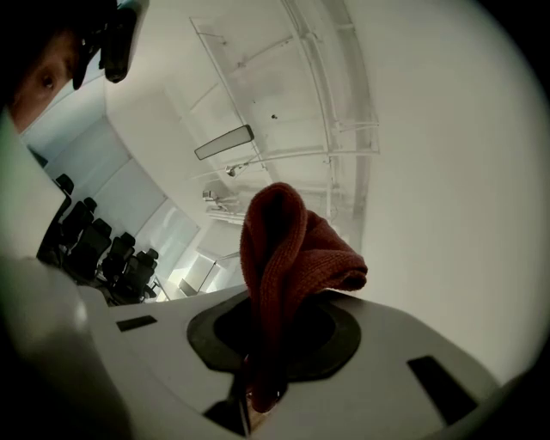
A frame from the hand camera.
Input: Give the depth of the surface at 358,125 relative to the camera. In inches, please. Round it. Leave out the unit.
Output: 44
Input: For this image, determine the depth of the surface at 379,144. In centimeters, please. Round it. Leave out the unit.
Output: 91
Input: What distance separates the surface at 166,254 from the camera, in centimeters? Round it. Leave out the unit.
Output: 245
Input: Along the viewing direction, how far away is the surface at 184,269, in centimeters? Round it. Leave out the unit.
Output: 283
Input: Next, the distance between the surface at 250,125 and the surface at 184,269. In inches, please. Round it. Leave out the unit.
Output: 143
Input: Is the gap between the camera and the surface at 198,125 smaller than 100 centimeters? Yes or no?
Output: no
